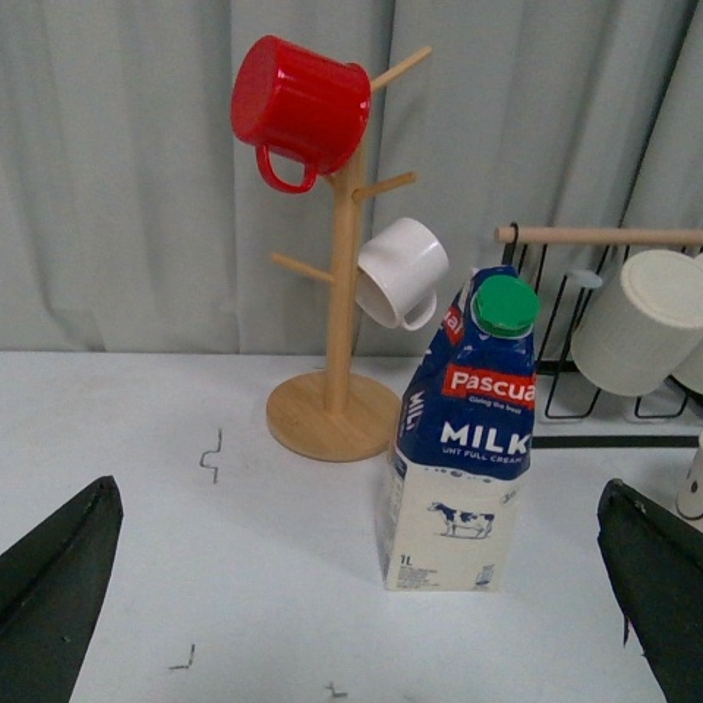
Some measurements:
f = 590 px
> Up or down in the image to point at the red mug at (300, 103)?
up
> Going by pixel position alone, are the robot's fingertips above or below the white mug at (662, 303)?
below
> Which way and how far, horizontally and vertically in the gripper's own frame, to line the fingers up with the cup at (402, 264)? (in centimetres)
right: 7.6, down: 9.8
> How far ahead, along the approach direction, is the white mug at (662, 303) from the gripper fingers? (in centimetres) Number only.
30.6
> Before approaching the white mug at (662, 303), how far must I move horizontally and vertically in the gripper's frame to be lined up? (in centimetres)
right: 25.7, down: 10.5
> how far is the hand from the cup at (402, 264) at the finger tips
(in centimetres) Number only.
38.6
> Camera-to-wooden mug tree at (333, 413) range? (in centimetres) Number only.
52.9
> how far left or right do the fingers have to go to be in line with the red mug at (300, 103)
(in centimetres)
left: 0.5
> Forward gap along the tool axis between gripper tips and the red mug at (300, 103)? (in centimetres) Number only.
30.7
